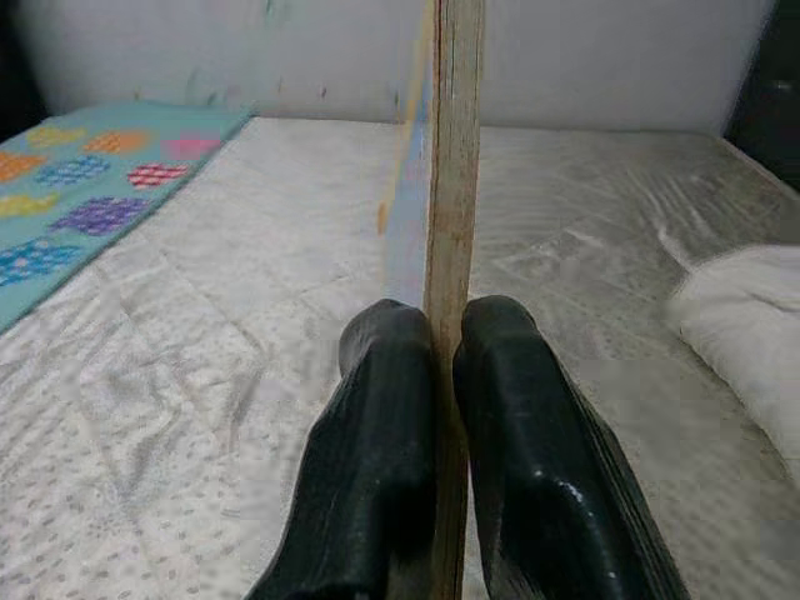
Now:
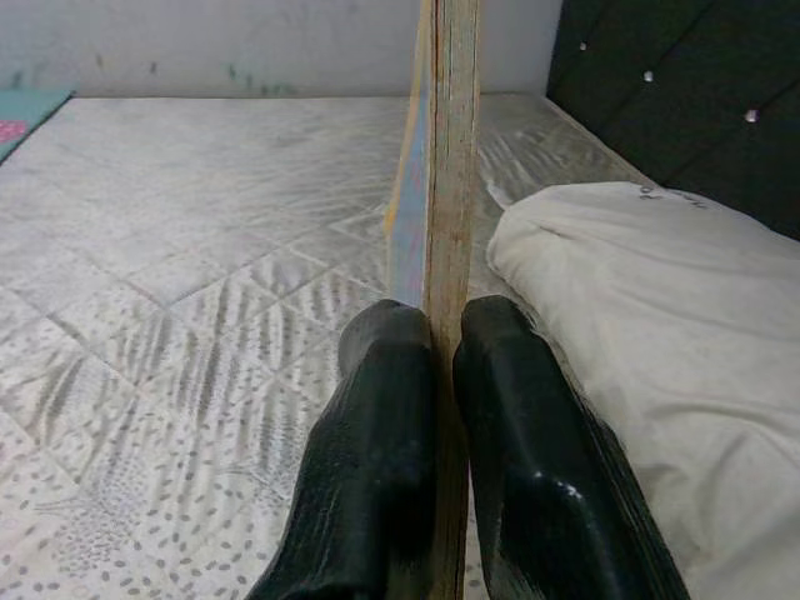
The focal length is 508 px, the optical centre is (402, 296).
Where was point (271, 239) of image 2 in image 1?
hidden
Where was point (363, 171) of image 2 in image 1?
[524, 207]
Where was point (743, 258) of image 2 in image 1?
out of view
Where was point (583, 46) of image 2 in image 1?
[783, 85]
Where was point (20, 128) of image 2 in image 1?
[211, 143]
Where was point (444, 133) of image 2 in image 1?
moved
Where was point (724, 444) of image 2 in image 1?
out of view
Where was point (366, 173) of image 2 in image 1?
[528, 209]
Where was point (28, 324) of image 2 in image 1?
[216, 328]
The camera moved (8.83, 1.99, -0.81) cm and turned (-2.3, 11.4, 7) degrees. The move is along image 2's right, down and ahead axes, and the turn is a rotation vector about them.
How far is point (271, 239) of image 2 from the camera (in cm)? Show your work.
Same point in image 1: hidden, so can't triangulate
Depth ≈ 76.4 cm
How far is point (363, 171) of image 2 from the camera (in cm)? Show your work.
Same point in image 1: (524, 207)
Lens distortion: small
Corrected for the turn = (524, 207) rotated by (2.3, -11.4, -7) degrees = (409, 180)
Disparity in x = 409 − 363 = 46 px
Pixels from centre = 409 − 402 = 7 px
Depth = (focal length × move right − pixels from centre × move ahead) / disparity = (508 × 8.83 − 7 × (-0.81)) / 46 = (4485.64 − (-5.67)) / 46 = 4491.31 / 46 = 97.6 cm
